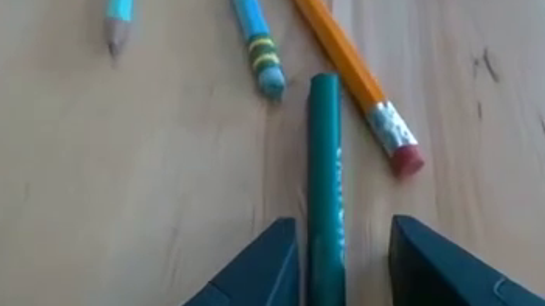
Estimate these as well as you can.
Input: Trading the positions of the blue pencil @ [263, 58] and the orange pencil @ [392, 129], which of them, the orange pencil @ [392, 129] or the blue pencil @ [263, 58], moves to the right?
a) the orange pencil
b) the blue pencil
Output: b)
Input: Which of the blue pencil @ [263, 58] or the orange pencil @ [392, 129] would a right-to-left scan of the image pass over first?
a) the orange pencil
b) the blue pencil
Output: a)
